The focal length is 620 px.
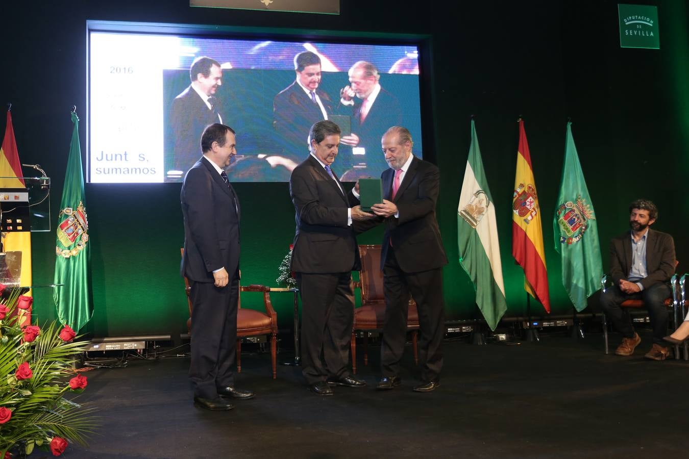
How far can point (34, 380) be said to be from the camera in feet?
6.95

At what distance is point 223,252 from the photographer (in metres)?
3.55

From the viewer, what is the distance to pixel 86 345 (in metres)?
5.25

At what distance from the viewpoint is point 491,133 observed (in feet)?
21.8

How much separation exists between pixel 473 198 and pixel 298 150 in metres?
1.82

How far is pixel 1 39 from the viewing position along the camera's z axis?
5.76 m

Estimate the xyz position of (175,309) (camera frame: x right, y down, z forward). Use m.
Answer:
(-1.62, 0.77, 5.95)

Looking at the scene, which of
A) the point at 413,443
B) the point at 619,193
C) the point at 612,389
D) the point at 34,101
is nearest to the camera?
the point at 413,443

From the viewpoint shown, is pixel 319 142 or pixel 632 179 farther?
pixel 632 179

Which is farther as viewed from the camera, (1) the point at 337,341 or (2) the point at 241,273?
(2) the point at 241,273

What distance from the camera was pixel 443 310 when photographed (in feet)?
13.0

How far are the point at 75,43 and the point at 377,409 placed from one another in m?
4.57

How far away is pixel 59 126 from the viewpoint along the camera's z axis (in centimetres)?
579

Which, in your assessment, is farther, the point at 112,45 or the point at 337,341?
the point at 112,45

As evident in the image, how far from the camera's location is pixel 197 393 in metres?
3.57

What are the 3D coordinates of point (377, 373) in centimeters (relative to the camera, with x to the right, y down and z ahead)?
(25, 106, 459)

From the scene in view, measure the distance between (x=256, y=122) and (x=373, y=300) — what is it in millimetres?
2202

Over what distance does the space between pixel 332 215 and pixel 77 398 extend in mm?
1981

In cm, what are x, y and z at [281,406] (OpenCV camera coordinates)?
(-36, 102, 358)

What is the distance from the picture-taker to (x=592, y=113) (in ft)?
22.4

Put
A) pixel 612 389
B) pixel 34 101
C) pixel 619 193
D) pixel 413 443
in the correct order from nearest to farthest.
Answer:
pixel 413 443
pixel 612 389
pixel 34 101
pixel 619 193

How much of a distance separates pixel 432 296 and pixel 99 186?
3536mm

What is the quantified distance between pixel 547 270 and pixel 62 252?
188 inches
